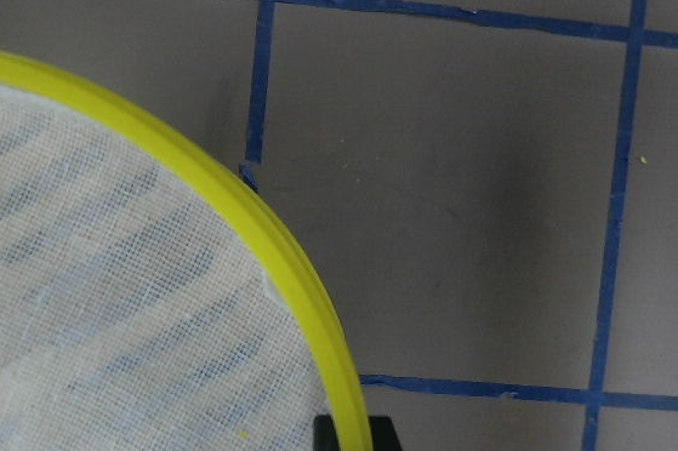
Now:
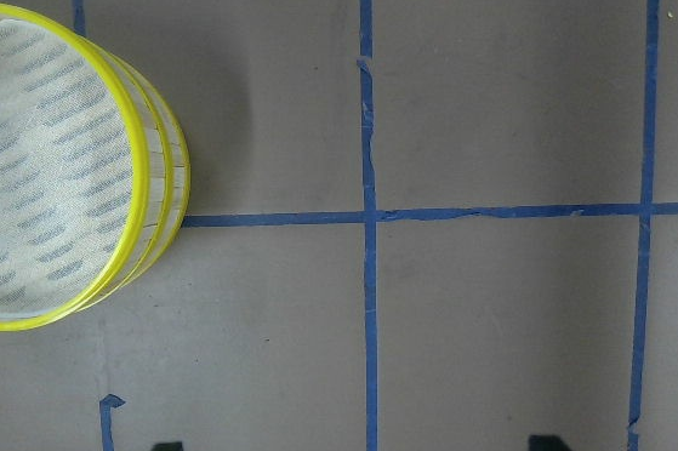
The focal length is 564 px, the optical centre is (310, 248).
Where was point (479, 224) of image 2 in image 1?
[382, 398]
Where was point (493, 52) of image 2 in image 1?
[419, 178]
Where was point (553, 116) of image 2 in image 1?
[488, 269]
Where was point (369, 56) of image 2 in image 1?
[256, 161]
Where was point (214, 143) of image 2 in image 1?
hidden
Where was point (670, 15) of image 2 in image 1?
[642, 160]
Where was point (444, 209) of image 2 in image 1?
hidden
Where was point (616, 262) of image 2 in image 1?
out of view
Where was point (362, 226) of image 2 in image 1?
hidden
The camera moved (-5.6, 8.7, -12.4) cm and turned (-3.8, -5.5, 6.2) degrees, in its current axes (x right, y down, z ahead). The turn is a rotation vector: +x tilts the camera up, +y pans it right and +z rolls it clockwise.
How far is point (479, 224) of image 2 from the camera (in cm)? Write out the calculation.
In image 1: (382, 398)
Lens distortion: small
Corrected for the turn = (382, 398) rotated by (3.8, 5.5, -6.2) degrees = (450, 349)
Parallax in y = 349 - 224 = 125 px
Pixels from centre = 349 - 248 = 101 px
Depth = (focal length * move down - pixels from centre * move ahead) / parallax = (564 * 8.7 - 101 * (-12.4)) / 125 = (4906.8 - (-1252.4)) / 125 = 6159.2 / 125 = 49.3 cm
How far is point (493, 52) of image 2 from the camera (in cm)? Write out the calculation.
In image 1: (419, 178)
Lens distortion: small
Corrected for the turn = (419, 178) rotated by (3.8, 5.5, -6.2) degrees = (467, 123)
Parallax in y = 123 - 52 = 71 px
Pixels from centre = 123 - 248 = -125 px
Depth = (focal length * move down - pixels from centre * move ahead) / parallax = (564 * 8.7 - (-125) * (-12.4)) / 71 = (4906.8 - 1550) / 71 = 3356.8 / 71 = 47.3 cm
